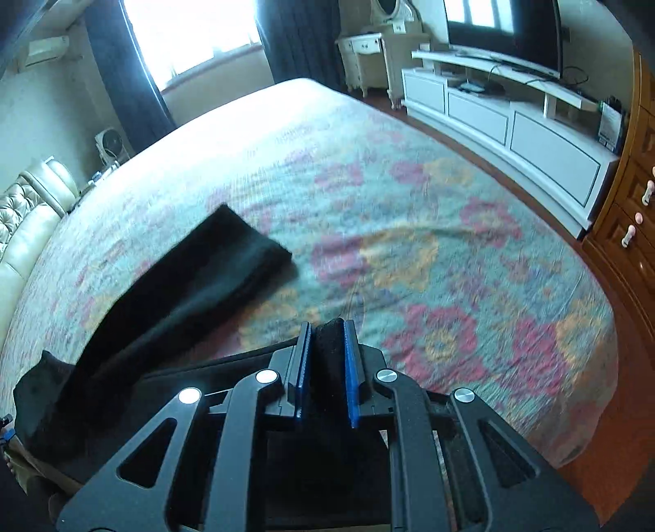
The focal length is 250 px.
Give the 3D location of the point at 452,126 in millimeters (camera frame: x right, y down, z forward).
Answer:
(779, -857, 1262)

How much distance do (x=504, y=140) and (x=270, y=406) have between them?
56.39 inches

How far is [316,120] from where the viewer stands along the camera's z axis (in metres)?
0.552

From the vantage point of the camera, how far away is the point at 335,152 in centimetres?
40.9

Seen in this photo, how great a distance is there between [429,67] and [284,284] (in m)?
2.017

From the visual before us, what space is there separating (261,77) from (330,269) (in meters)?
3.242

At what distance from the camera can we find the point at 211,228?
281 millimetres

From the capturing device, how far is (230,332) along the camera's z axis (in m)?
0.222

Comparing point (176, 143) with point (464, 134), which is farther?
point (464, 134)

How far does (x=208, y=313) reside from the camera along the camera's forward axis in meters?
0.222

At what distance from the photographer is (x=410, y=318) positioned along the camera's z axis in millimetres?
202

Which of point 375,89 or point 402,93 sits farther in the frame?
point 375,89

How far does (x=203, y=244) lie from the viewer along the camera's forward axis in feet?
0.893

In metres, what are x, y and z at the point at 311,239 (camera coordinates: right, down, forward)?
(-0.018, -0.028, 0.280)

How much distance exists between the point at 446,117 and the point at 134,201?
1.690 meters

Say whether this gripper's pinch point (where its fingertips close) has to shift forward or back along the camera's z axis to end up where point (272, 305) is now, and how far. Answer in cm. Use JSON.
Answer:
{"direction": "forward", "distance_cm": 10.5}

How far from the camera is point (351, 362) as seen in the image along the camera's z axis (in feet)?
0.278

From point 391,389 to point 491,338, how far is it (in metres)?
0.159

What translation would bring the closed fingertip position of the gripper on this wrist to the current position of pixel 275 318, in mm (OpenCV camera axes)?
(-49, 14, 95)

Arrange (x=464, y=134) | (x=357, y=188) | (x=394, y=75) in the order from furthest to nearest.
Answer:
(x=394, y=75), (x=464, y=134), (x=357, y=188)

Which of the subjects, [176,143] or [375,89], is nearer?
[176,143]

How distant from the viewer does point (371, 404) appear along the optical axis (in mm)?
67

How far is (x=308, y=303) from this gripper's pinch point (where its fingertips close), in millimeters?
102

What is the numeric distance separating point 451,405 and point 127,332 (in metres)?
0.318

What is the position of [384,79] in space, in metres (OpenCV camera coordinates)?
(0.589, -1.925, 2.060)

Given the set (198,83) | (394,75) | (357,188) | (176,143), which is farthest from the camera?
(198,83)

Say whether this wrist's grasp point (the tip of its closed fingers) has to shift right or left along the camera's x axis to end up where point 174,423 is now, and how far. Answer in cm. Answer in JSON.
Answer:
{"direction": "left", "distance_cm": 4.6}
